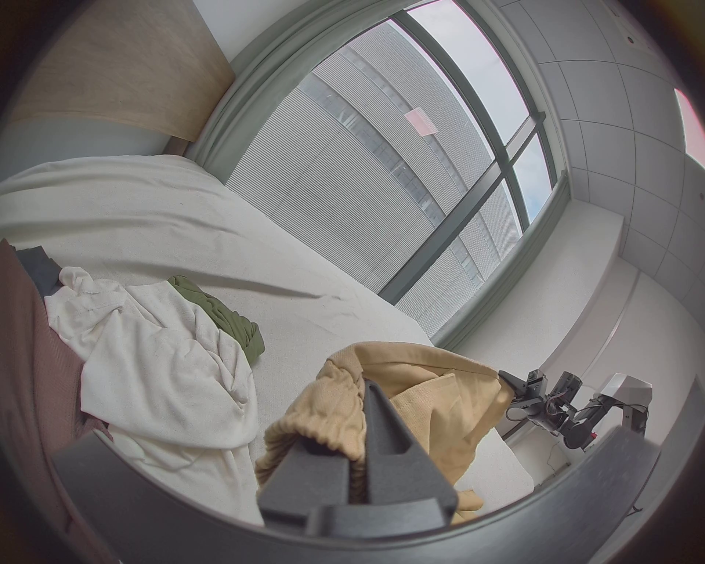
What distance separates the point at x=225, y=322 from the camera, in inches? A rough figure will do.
Around 9 in.
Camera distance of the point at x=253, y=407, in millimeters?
Around 174 mm.
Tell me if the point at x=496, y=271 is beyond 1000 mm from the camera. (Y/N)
Y.
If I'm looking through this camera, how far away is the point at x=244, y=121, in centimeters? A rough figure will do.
Around 65 cm.
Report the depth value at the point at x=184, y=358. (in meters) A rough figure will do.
Around 0.13 m.
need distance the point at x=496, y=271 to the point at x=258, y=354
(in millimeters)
Around 2020 mm.
